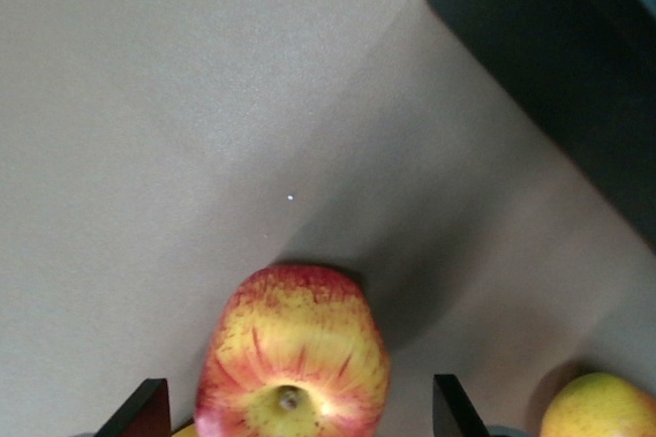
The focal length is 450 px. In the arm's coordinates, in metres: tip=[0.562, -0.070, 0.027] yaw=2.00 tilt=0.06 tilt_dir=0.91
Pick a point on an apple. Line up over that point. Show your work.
Apple: at (292, 352)
Spot straight below the gripper: (304, 386)
Gap right in the image ≈ -0.002 m
Gap up in the image ≈ 0.024 m
Image right, in the arm's axes = (cos(yaw), sin(yaw)) = (cos(2.00), sin(2.00)) = (-0.416, 0.909)
Image up, in the arm's axes = (-sin(yaw), cos(yaw)) = (-0.909, -0.416)
Move = gap right * image right + gap up * image up = -0.002 * (-0.416, 0.909) + 0.024 * (-0.909, -0.416) = (-0.021, -0.012) m
Goal = tip + move = (0.562, -0.070) + (-0.021, -0.012) = (0.541, -0.082) m
Length of the move = sqrt((-0.021)^2 + (-0.012)^2) = 0.024 m
Lined up before moving (within 0.02 m)? 0.024 >= 0.02, so no
